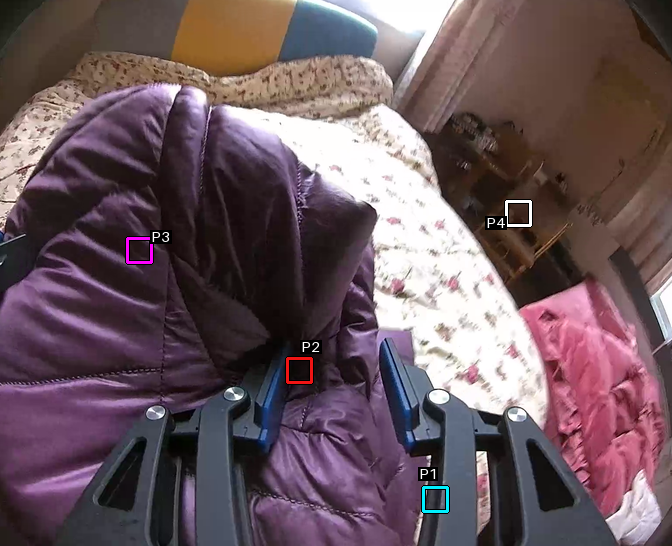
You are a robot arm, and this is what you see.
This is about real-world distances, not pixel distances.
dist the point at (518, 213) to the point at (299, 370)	182 cm.
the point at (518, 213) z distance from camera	141 cm.
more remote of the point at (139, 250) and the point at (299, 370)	The point at (299, 370).
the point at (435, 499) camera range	4 cm.
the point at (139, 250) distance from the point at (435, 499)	11 cm.
